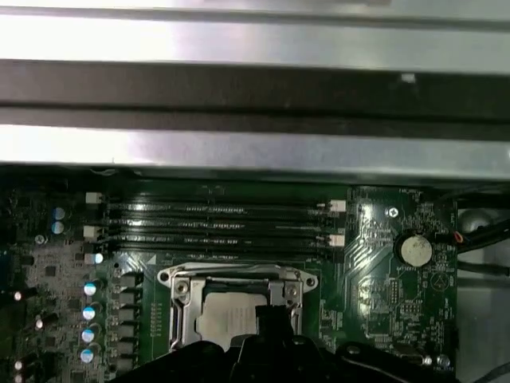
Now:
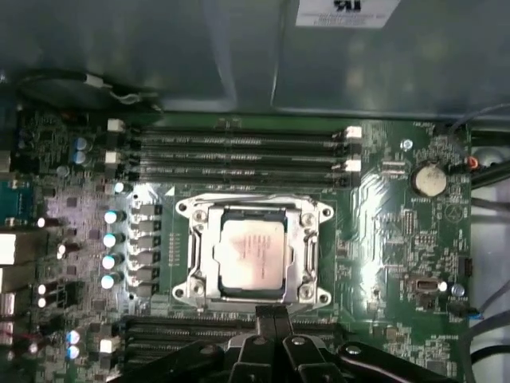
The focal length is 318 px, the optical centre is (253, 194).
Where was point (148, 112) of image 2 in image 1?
[129, 179]
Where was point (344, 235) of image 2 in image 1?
[328, 305]
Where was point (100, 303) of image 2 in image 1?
[79, 375]
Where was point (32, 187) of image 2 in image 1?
[9, 255]
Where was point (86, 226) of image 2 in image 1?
[65, 295]
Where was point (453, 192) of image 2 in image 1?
[439, 260]
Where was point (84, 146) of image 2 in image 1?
[62, 216]
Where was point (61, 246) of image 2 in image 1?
[39, 319]
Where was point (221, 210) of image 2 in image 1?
[203, 281]
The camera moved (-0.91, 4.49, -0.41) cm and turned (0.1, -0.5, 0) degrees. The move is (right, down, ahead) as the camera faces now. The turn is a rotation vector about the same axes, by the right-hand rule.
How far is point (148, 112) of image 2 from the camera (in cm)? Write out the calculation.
Same point in image 1: (129, 179)
Lens distortion: small
With the camera's turn undone = (129, 179) rotated by (-0.1, 0.5, 0) degrees = (132, 180)
Shift in y = 180 - 112 = 68 px
Pixels from centre = 180 - 194 = -14 px
Depth = (focal length * move down - pixels from centre * move ahead) / shift = (318 * 4.49 - (-14) * (-0.41)) / 68 = (1427.82 - 5.74) / 68 = 1422.08 / 68 = 20.9 cm
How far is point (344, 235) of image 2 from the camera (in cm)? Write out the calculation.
Same point in image 1: (328, 305)
Lens distortion: small
With the camera's turn undone = (328, 305) rotated by (-0.1, 0.5, 0) degrees = (331, 306)
Shift in y = 306 - 235 = 71 px
Pixels from centre = 306 - 194 = 112 px
Depth = (focal length * move down - pixels from centre * move ahead) / shift = (318 * 4.49 - 112 * (-0.41)) / 71 = (1427.82 - (-45.92)) / 71 = 1473.74 / 71 = 20.8 cm
